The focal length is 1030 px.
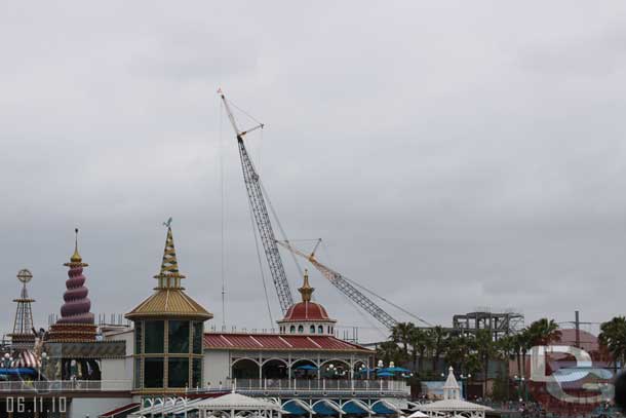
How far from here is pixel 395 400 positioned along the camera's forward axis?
7694cm

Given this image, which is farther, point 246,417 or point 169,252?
point 169,252

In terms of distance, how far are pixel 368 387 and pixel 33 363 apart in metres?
25.1

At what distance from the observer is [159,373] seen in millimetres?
74000

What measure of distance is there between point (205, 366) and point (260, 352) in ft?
14.7

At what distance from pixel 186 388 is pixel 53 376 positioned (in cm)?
1284

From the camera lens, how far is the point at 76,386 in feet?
246

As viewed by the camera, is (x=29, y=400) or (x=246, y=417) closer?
(x=246, y=417)

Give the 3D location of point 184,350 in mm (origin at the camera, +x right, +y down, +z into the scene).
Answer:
(-9248, 10169, 74250)

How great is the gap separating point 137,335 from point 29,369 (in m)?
9.20

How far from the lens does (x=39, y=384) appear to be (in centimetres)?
7362

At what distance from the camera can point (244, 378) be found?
79938mm

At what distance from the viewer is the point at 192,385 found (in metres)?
74.2

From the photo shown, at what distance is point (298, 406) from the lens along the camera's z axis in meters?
73.1

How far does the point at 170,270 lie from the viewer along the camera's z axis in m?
77.5

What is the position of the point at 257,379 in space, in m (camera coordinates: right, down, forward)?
(-4.18, 12.74, 77.31)

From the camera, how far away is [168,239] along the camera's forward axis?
78562 mm

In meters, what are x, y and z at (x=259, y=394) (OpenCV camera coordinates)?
(-3.73, 12.86, 71.56)

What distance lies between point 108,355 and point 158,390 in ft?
23.0

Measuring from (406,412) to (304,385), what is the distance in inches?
361
